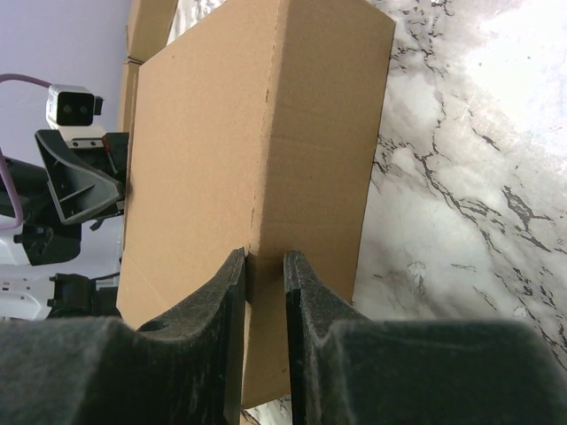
does the spot at pixel (538, 184) sit further than 200 mm away from the lens Answer: no
What's the distance from my viewpoint to the spot at pixel (264, 265), in mm? Answer: roughly 140 mm
Estimate the true distance between the spot at pixel (538, 184) and the spot at pixel (123, 201). Measure in mm. Answer: roughly 408 mm
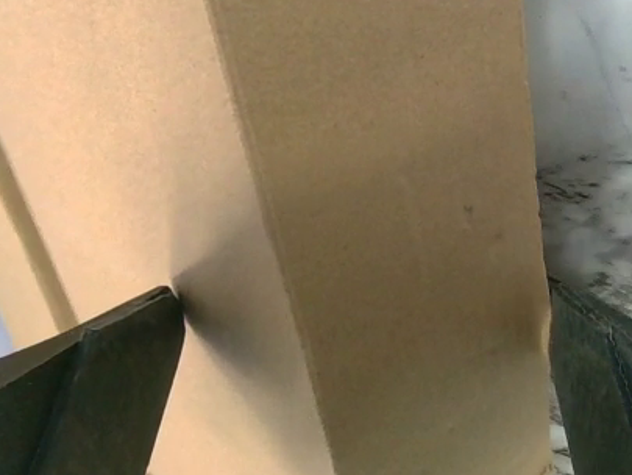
does the spot at pixel (138, 32) sit further than 48 mm away from the lens Answer: yes
What's the distance from my viewpoint to the spot at pixel (511, 433), in mm? Answer: roughly 149 mm
Estimate the true distance between the spot at pixel (270, 61) and the spot at pixel (161, 455). Measure in mm. Answer: roughly 197 mm
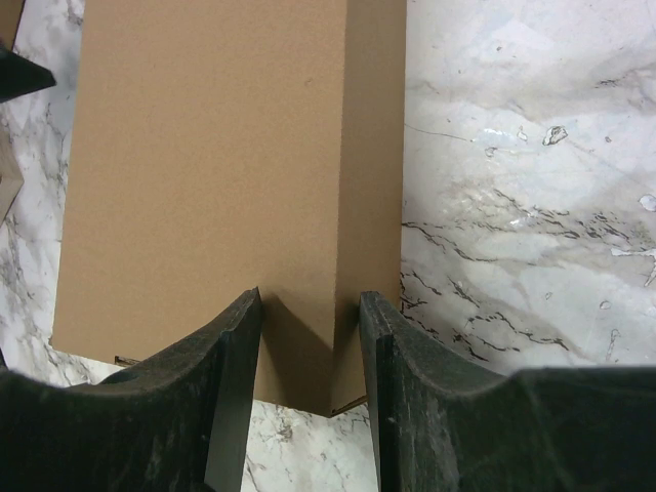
does the spot at pixel (23, 116) sit further than 200 mm away from the lens Answer: yes
What's the distance from my viewpoint to the spot at pixel (126, 246), in mm? Answer: roughly 195 mm
Estimate the true distance between the spot at pixel (126, 246) and the spot at pixel (503, 366). Measure in mm. Answer: roughly 179 mm
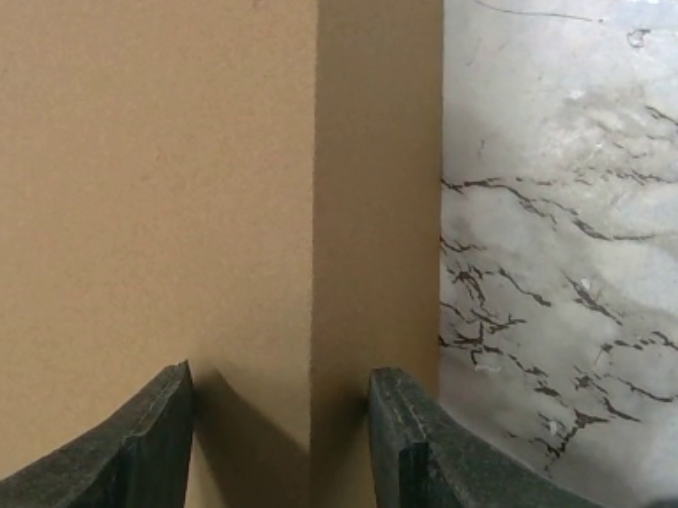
does the spot at pixel (170, 90) sit further than 220 mm away from the lens Answer: no
What's the distance from my viewpoint to the spot at pixel (159, 507), in mm? Answer: roughly 97 mm
Estimate the true distance between the spot at pixel (262, 9) and the spot at pixel (606, 161). Measure in mm. Answer: roughly 86 mm
